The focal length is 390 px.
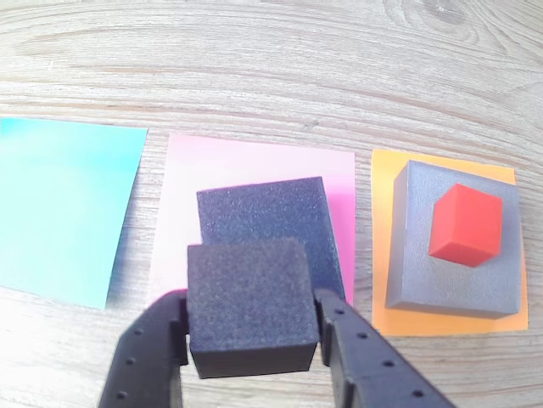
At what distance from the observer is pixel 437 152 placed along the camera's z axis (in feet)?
0.833

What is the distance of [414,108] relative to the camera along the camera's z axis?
0.267 meters

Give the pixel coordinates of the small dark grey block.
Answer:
(248, 304)

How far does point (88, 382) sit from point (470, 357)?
0.245 meters

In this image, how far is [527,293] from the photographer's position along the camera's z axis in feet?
0.709

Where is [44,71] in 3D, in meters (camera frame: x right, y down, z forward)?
(-0.187, -0.103, 0.274)

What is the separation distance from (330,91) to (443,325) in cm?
17.9

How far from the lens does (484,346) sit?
20.9 centimetres

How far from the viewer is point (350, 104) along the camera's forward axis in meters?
0.265

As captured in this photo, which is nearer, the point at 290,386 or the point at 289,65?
the point at 290,386

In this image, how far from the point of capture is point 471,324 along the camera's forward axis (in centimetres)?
21.2

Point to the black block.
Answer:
(271, 218)

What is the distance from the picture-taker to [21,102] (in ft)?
0.860

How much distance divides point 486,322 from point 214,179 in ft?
0.675

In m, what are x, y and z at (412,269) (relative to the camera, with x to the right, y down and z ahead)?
(0.083, 0.043, 0.200)

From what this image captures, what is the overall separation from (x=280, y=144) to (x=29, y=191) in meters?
0.174

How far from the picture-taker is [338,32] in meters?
0.292
